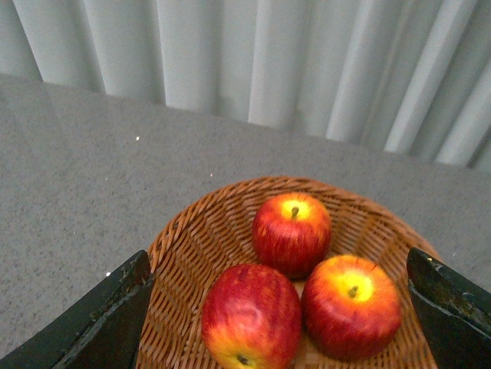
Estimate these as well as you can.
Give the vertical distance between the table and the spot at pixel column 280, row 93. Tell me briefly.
It's 2.7 inches up.
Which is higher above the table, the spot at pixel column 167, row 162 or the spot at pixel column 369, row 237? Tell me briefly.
The spot at pixel column 369, row 237 is higher.
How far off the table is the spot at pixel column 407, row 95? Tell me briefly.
Its height is 3.8 inches.
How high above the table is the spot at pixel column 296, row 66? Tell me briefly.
Its height is 4.4 inches.
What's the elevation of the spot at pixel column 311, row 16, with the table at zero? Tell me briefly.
It's 7.3 inches up.
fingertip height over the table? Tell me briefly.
The tips are 7.1 inches up.
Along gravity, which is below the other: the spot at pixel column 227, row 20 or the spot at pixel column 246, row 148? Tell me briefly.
The spot at pixel column 246, row 148 is lower.
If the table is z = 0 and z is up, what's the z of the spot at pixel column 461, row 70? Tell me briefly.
It's 5.4 inches up.
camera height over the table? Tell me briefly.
It's 10.2 inches up.
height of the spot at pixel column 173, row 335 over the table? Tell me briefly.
It's 0.8 inches up.
